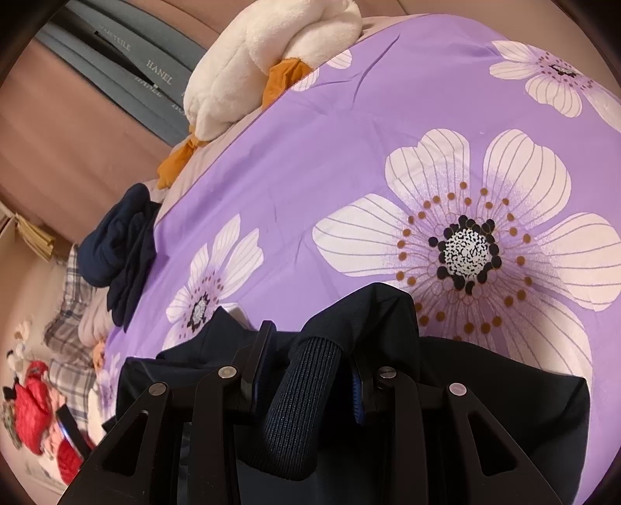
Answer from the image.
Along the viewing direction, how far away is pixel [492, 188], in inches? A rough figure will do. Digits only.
5
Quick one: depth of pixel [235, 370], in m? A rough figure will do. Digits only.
0.08
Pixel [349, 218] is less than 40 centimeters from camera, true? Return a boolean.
True
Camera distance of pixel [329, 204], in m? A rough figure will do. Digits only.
0.22
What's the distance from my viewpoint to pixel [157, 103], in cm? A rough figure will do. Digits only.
72
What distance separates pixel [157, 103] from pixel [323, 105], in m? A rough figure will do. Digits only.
0.95
